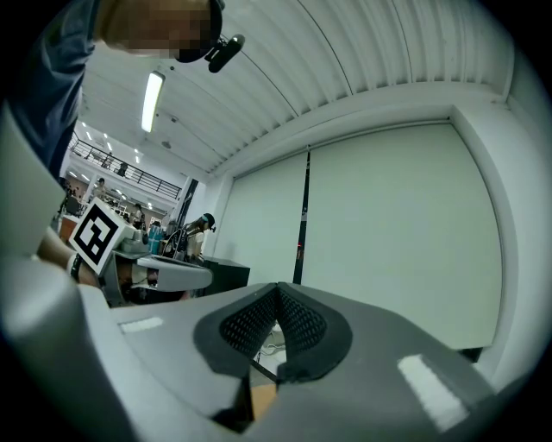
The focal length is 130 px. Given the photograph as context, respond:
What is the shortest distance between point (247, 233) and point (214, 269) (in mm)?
982

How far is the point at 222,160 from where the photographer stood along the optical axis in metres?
2.58

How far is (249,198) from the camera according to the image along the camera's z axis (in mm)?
2023

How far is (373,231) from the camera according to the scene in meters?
0.86

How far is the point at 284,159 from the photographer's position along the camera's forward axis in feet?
5.91

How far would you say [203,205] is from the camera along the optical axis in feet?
9.04

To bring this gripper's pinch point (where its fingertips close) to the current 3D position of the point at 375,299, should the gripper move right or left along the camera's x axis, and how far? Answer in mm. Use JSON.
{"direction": "right", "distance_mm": 701}

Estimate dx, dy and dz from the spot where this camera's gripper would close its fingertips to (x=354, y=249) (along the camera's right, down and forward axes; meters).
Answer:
(0.611, 0.188, 0.823)

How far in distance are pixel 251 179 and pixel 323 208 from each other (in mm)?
1443

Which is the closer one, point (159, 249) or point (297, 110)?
point (297, 110)

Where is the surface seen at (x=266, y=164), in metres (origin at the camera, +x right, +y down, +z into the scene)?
(-0.185, -0.891, 2.015)

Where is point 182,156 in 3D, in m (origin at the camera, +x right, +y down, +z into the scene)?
(-2.201, -1.453, 2.456)

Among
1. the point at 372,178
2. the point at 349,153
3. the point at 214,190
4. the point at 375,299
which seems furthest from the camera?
the point at 214,190

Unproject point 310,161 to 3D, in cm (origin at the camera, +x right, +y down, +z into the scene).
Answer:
(40.8, -71.2, 148.6)

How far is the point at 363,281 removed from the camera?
0.81 metres

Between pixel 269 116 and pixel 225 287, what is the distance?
2041 millimetres

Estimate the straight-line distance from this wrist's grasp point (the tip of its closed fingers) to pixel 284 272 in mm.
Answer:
1223

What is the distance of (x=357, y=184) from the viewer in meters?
1.05

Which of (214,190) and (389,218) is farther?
(214,190)

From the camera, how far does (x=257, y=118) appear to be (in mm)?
1570

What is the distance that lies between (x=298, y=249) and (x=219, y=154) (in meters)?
2.45

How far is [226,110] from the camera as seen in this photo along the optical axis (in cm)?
143.8

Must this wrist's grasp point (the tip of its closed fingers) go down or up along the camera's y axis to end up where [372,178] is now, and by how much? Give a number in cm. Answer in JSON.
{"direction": "up", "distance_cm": 41.5}

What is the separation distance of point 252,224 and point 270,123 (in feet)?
4.82

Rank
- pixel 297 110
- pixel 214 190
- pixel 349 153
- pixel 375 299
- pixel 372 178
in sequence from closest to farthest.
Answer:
pixel 375 299, pixel 372 178, pixel 349 153, pixel 297 110, pixel 214 190

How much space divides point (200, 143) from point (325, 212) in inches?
100.76

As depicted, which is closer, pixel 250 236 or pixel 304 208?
pixel 304 208
